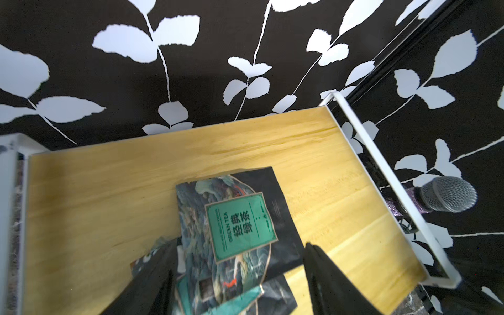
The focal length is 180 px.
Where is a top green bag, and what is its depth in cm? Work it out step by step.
Pixel: (239, 226)
Edge pixels: (184, 250), (295, 229)
Apparent size = √((295 - 184)² + (250 - 229)²) = 113 px
Physical size ≈ 8.7 cm
Depth = focal length × physical size / apparent size = 180 × 8.7 / 113 = 13.9 cm
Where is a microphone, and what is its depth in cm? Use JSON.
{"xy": [447, 194], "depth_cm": 25.7}
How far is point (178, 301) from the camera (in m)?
0.083
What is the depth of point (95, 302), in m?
0.100
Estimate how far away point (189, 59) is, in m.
0.356
